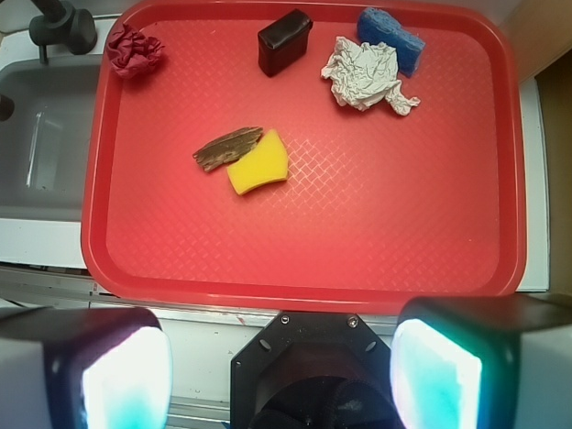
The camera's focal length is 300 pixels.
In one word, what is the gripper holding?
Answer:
Nothing
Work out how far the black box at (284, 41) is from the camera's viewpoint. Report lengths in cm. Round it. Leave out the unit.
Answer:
26
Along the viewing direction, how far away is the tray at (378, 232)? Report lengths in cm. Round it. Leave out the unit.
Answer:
29
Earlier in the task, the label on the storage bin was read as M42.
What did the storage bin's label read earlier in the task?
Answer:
It read M42
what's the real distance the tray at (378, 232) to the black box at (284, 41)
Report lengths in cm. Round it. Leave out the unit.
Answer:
19
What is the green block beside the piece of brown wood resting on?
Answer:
The block beside the brown wood is yellow, not green, and it rests on the red surface.
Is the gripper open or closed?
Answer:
It is open
